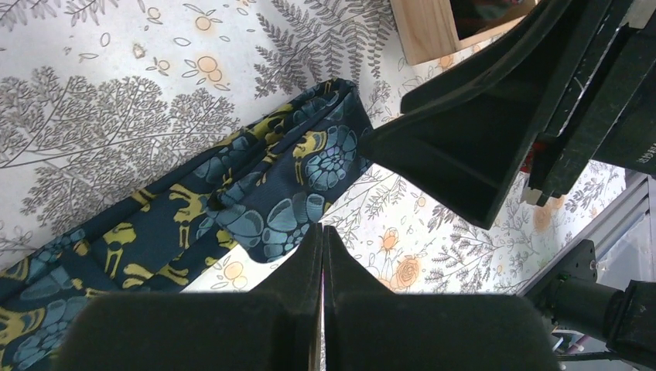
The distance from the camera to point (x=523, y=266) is 394 mm.
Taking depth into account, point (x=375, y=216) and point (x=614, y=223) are 465 mm apart.
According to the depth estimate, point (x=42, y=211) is 169 mm from the camera.
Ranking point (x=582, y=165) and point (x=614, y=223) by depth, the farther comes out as point (x=614, y=223).
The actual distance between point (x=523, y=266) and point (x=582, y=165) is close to 306 mm.
